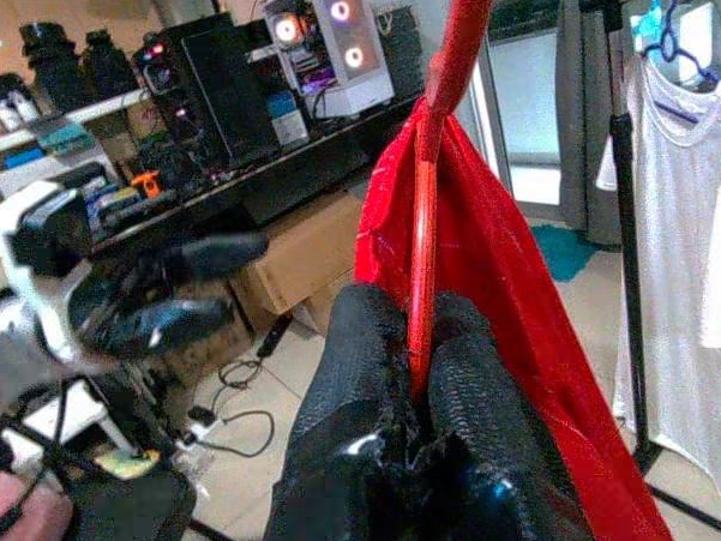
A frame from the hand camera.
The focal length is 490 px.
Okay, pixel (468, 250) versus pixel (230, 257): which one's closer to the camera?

pixel (468, 250)

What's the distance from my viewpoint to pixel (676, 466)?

94.7 cm

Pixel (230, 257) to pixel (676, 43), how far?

64.8 cm

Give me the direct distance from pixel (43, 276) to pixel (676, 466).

111.1 cm

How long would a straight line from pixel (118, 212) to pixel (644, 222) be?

125.3 cm

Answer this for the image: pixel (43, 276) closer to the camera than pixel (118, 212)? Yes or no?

yes

